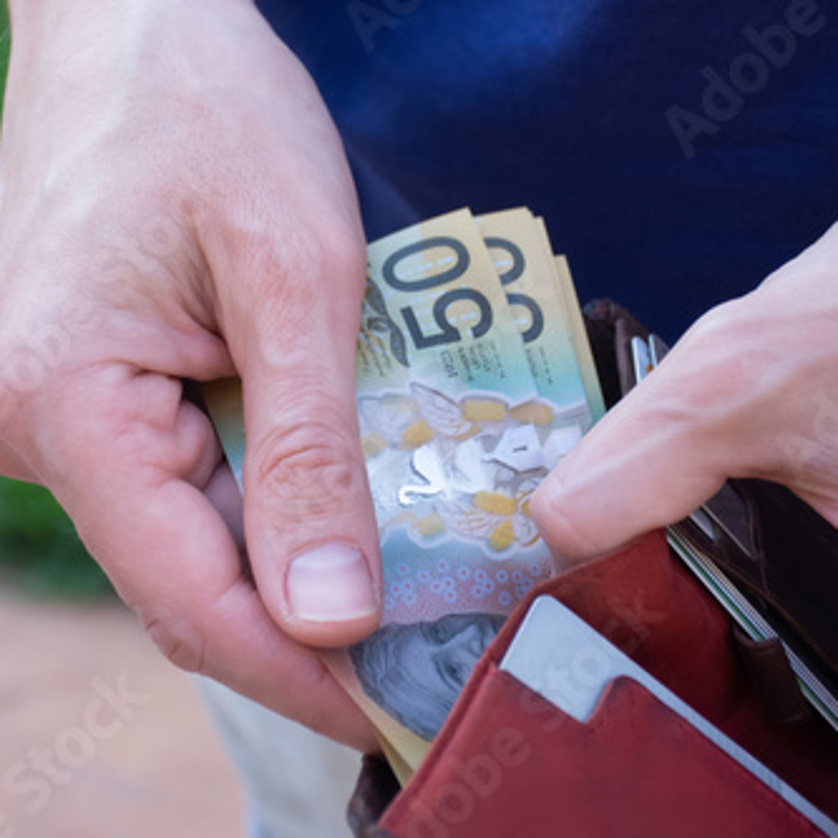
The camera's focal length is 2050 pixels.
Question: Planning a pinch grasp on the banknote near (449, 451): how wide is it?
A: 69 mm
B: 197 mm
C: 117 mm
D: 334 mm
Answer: A

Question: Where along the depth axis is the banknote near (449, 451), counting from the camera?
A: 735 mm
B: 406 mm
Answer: B

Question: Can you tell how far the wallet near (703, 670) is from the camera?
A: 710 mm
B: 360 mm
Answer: B

